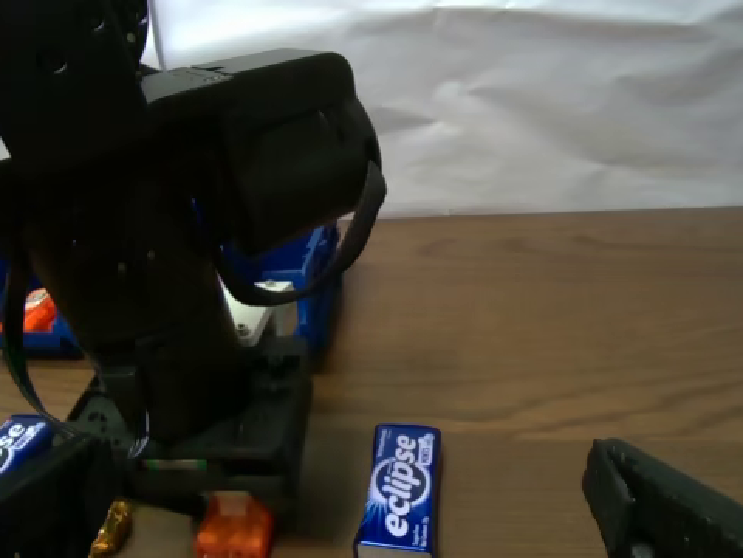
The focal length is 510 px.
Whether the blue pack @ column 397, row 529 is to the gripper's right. yes
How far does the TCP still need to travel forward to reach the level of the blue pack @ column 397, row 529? Approx. 8.5 cm.
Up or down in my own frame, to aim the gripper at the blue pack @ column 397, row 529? Down.
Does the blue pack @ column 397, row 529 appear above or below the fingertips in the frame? Below.
